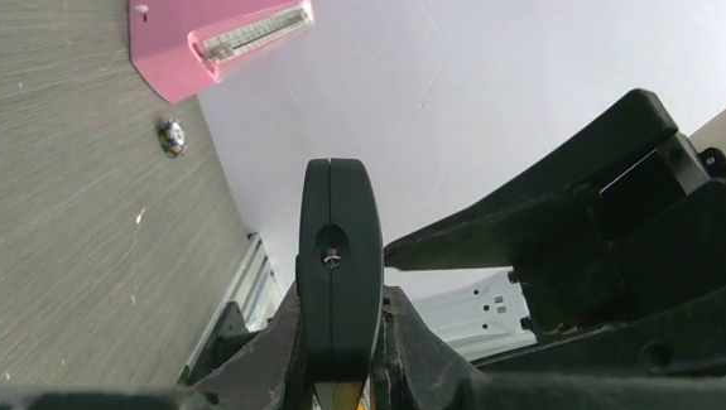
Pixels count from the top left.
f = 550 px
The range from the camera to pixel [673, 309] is 17.8 cm.
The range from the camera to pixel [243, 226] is 82.8 cm.
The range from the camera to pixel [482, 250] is 23.3 cm.
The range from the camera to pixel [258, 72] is 80.1 cm.
